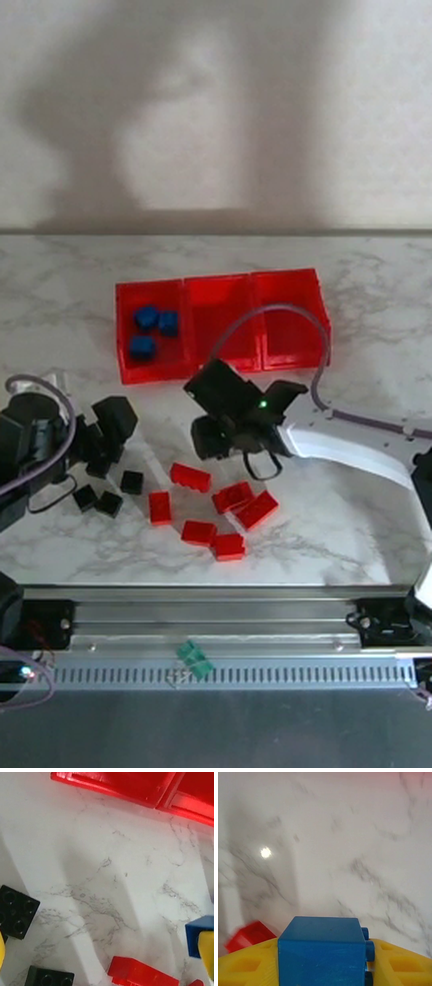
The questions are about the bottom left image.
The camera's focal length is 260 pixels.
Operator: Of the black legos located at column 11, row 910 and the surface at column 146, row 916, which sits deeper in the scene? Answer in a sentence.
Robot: I'd go with the surface at column 146, row 916.
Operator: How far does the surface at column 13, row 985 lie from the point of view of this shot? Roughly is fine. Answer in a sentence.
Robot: The depth is 21 cm.
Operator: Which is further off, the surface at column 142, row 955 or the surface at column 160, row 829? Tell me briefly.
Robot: Probably the surface at column 160, row 829.
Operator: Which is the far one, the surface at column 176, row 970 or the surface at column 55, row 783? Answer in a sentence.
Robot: It's the surface at column 176, row 970.
